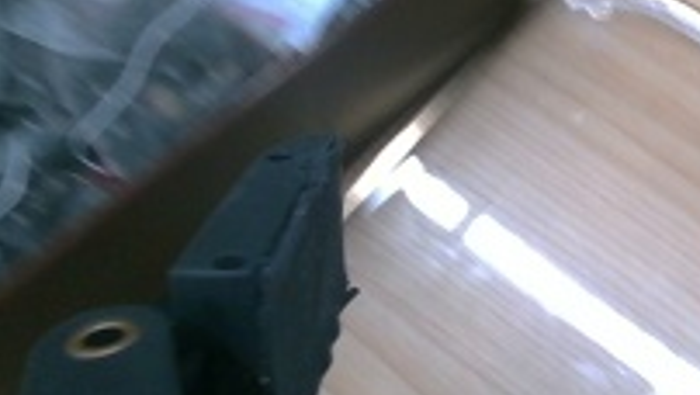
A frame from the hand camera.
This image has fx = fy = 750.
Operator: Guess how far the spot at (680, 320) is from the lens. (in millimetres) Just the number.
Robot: 194
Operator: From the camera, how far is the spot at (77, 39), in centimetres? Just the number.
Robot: 17.0
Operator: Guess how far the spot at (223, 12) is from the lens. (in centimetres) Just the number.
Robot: 16.9
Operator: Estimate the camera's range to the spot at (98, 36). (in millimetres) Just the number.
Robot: 170
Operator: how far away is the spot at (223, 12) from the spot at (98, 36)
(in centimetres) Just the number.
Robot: 2.7
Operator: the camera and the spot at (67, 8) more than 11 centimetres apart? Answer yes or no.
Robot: Yes
